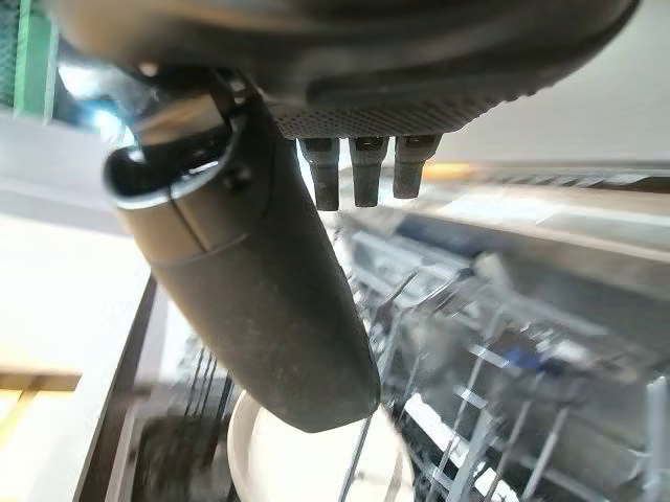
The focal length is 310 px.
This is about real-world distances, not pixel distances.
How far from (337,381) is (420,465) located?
0.326 metres

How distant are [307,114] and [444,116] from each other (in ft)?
0.097

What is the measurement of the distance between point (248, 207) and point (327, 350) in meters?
0.040

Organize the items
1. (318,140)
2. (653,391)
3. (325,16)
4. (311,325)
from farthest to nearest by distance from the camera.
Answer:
(653,391) → (318,140) → (311,325) → (325,16)

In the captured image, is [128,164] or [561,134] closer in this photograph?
[128,164]

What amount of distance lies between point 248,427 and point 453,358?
257mm

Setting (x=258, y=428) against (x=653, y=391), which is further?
(x=258, y=428)

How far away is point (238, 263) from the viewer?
5.7 centimetres

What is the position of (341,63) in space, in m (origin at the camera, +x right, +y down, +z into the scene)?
(0.001, -0.029, 0.047)

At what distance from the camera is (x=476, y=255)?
0.987 feet

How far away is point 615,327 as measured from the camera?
0.729 feet

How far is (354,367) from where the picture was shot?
3.32 inches

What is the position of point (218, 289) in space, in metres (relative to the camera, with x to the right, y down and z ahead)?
(-0.022, 0.005, 0.060)

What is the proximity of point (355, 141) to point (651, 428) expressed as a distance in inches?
11.28

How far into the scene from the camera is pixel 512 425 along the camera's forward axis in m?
0.282

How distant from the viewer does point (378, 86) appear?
52mm

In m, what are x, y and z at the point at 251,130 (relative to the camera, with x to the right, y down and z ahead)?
(-0.014, -0.022, 0.053)

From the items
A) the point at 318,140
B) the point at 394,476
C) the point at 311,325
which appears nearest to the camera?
the point at 311,325

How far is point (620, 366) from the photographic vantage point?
0.224 meters

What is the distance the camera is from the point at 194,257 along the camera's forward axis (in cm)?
5.6

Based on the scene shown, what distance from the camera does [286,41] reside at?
43mm

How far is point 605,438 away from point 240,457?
1.159 feet
